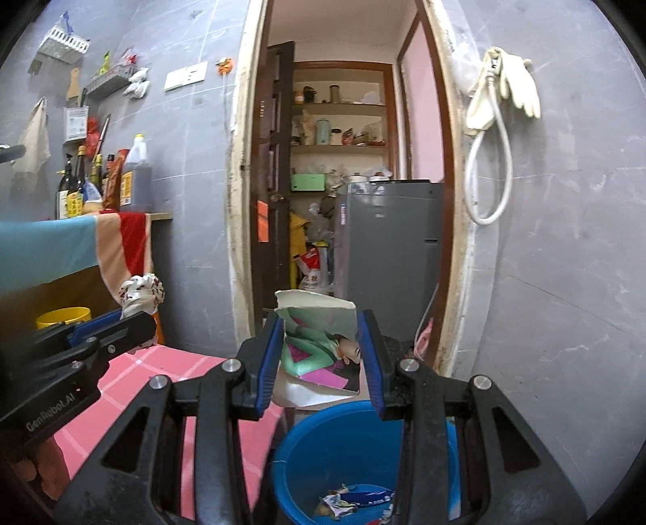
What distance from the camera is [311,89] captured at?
174.5 centimetres

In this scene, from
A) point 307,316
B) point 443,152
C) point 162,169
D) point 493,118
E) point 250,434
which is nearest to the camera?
point 307,316

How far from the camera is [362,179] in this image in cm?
182.4

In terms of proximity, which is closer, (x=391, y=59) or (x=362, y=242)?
(x=362, y=242)

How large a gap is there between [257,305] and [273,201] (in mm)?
811

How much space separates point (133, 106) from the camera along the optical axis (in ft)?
2.04

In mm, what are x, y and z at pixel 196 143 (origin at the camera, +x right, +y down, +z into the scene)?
(-380, -354, 651)

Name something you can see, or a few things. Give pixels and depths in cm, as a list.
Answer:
- card [319,343]: 11.3 cm
- bucket [343,448]: 35.5 cm

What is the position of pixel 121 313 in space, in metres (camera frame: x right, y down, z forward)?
(-0.132, 0.038, 0.125)

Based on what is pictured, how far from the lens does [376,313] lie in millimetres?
1107

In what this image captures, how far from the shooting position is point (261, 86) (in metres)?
0.72

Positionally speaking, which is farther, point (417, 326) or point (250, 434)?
point (417, 326)

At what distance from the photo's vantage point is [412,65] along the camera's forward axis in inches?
49.36

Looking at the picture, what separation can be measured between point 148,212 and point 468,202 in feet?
2.83

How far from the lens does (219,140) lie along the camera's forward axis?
650mm

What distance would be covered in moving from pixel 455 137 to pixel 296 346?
2.682ft

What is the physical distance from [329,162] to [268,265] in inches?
38.35

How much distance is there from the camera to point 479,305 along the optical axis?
27.09 inches
